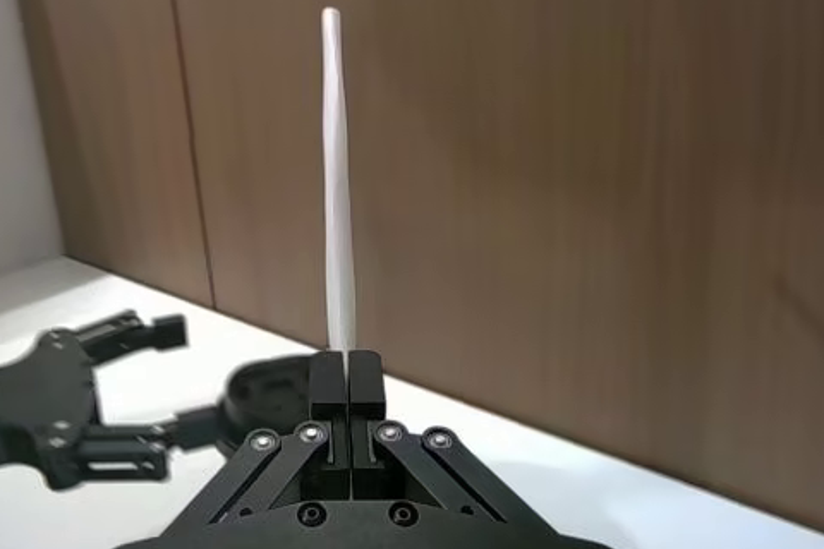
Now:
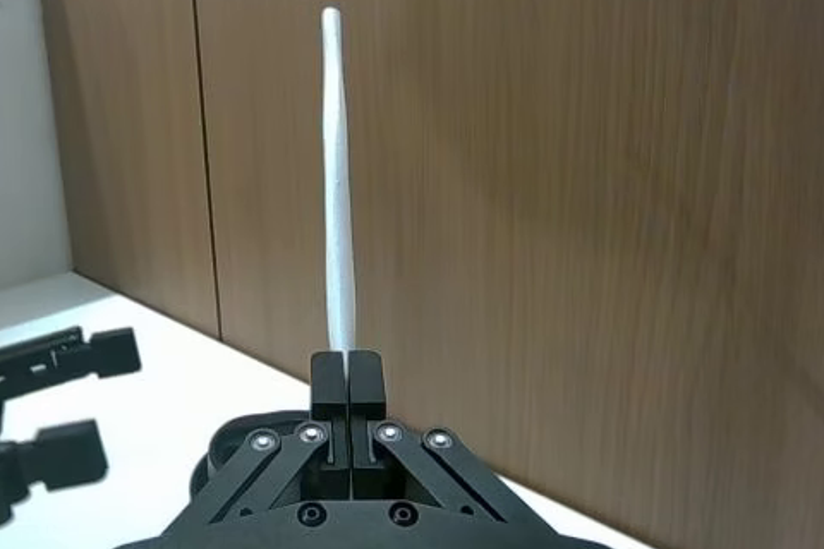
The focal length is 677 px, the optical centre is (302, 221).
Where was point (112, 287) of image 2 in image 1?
[106, 268]
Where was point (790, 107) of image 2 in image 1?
[713, 72]
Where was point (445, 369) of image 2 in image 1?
[427, 322]
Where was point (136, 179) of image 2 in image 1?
[124, 163]
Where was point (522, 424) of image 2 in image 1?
[498, 366]
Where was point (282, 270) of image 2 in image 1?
[271, 241]
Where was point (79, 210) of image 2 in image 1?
[68, 195]
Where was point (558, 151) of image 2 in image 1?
[519, 119]
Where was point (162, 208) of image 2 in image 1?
[151, 189]
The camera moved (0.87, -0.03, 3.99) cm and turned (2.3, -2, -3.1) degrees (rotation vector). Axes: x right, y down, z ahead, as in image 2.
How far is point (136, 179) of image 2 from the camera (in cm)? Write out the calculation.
Same point in image 1: (124, 163)
Lens distortion: small
Corrected for the turn = (124, 163) rotated by (-2.3, 2, 3.1) degrees = (152, 182)
Disparity in x = 152 − 136 = 16 px
Pixels from centre = 152 − 302 = -150 px
Depth = (focal length × move right − pixels from centre × move ahead) ÷ disparity = (677 × 0.87 − (-150) × 3.99) ÷ 16 = (588.99 − (-598.5)) ÷ 16 = 1187.49 ÷ 16 = 74.2 cm
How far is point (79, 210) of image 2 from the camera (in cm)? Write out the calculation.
Same point in image 1: (68, 195)
Lens distortion: small
Corrected for the turn = (68, 195) rotated by (-2.3, 2, 3.1) degrees = (95, 210)
Disparity in x = 95 − 79 = 16 px
Pixels from centre = 95 − 302 = -207 px
Depth = (focal length × move right − pixels from centre × move ahead) ÷ disparity = (677 × 0.87 − (-207) × 3.99) ÷ 16 = (588.99 − (-825.93)) ÷ 16 = 1414.92 ÷ 16 = 88.4 cm
